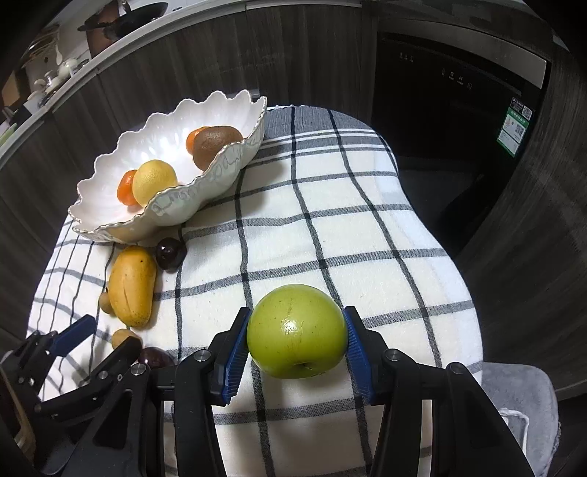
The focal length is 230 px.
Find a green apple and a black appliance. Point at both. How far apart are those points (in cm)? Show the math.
Green apple: at (296, 330), depth ≈ 8.6 cm
Black appliance: at (451, 91), depth ≈ 49.7 cm
Offset in the image plane ≈ 80.5 cm
Depth offset = 49.7 − 8.6 = 41.1 cm
Total distance = √(offset in the image plane² + depth offset²) = √(80.5² + 41.1²) = 90.4 cm
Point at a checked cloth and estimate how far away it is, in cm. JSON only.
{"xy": [330, 228], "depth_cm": 19.6}
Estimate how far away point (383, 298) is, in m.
0.155
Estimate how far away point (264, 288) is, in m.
0.169
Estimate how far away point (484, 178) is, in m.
0.395
